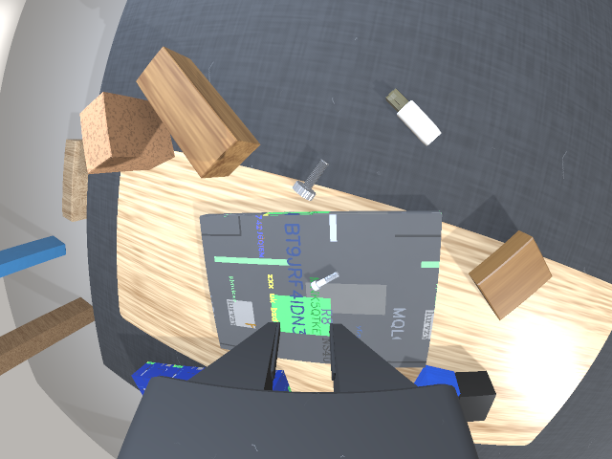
The camera depth at the cube at (475, 394) is 19.9 cm.
A string stretched from the cube at (475, 394) to pixel (501, 420) would measure 11.7 cm.
The estimated distance from the box at (123, 135) to the block at (511, 273) is 33.6 cm.
The bolt at (323, 281) and the book at (311, 249) are 2.9 cm apart.
